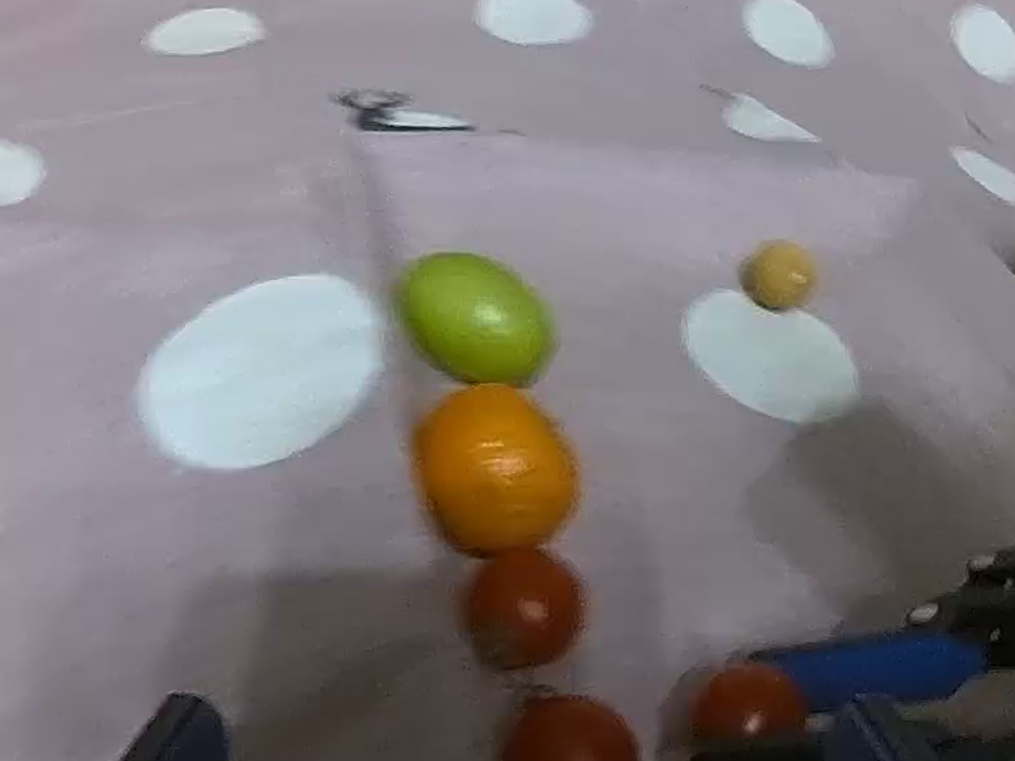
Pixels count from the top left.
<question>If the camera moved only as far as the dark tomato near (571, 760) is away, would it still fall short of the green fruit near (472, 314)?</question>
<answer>yes</answer>
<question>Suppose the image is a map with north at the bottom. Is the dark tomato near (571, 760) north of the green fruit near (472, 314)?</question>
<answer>yes</answer>
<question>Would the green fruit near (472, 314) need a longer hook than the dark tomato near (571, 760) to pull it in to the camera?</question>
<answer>yes</answer>
